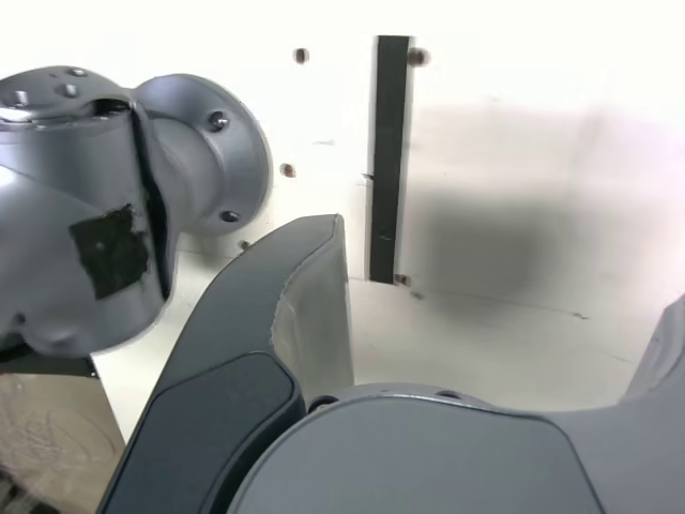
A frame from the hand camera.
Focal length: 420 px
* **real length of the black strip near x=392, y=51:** 0.15 meters
